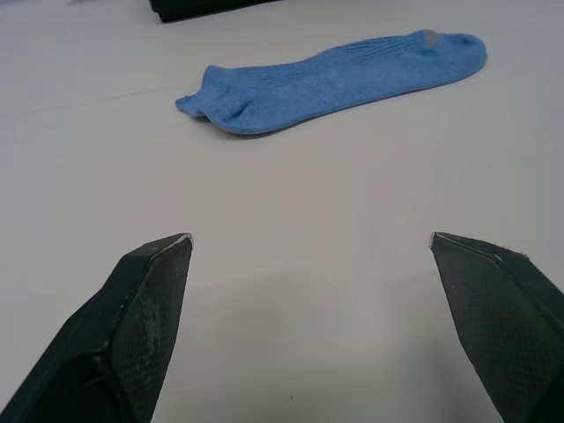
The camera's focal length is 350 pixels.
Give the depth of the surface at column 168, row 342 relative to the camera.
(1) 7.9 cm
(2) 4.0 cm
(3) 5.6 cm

(1) 7.9 cm

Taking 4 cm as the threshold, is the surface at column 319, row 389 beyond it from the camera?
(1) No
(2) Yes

(2) Yes

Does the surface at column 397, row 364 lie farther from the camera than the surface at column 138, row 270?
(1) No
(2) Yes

(2) Yes

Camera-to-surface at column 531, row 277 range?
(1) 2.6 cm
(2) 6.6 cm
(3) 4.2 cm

(2) 6.6 cm

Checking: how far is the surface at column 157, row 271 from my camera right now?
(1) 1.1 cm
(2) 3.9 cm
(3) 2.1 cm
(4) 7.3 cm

(4) 7.3 cm

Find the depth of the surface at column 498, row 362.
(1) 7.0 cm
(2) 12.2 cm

(1) 7.0 cm

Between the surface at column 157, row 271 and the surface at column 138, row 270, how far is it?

0.5 cm

